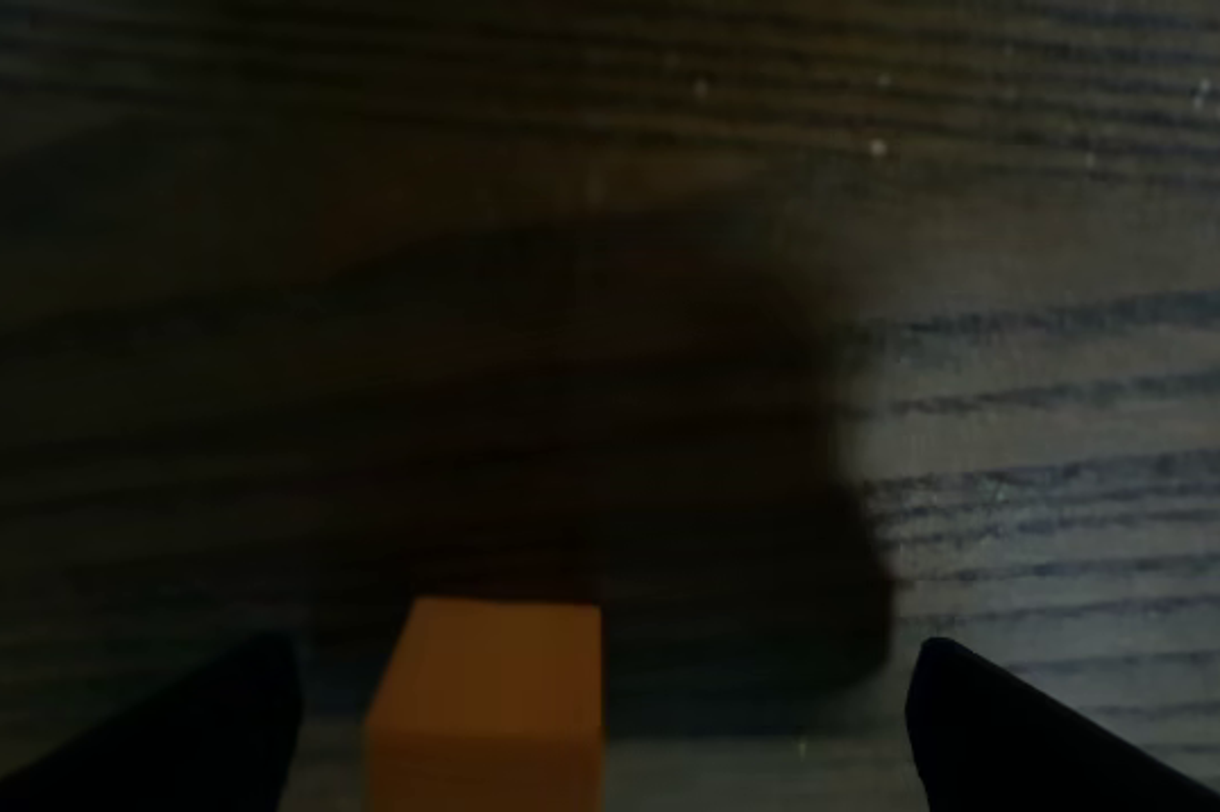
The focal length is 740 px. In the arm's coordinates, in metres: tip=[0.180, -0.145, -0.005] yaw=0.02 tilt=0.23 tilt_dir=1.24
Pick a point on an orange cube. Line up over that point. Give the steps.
Orange cube: pixel (488, 704)
Going straight down, the gripper lands at: (595, 682)
Gap right in the picture ~ -0.013 m
Gap up in the picture ~ 0.004 m
Picture right, in the arm's axes = (cos(yaw), sin(yaw)) = (cos(0.02), sin(0.02)) = (1.000, 0.020)
Picture up, in the arm's axes = (-sin(yaw), cos(yaw)) = (-0.020, 1.000)
Move = gap right * picture right + gap up * picture up = -0.013 * (1.000, 0.020) + 0.004 * (-0.020, 1.000) = (-0.013, 0.004) m
Goal = tip + move = (0.180, -0.145) + (-0.013, 0.004) = (0.167, -0.141) m
Distance to move = sqrt((-0.013)**2 + 0.004**2) = 0.014 m
Already lined up (within 0.02 m)? 0.014 < 0.02, so yes
